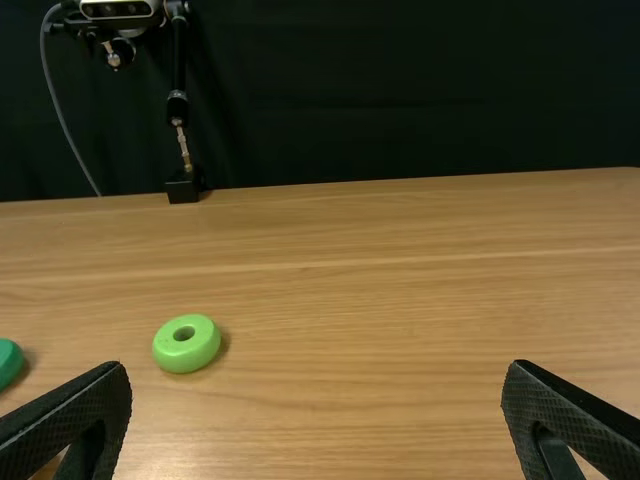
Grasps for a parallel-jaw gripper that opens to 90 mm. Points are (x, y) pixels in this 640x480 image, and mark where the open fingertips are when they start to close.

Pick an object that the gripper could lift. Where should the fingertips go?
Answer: [[141, 366], [232, 332]]

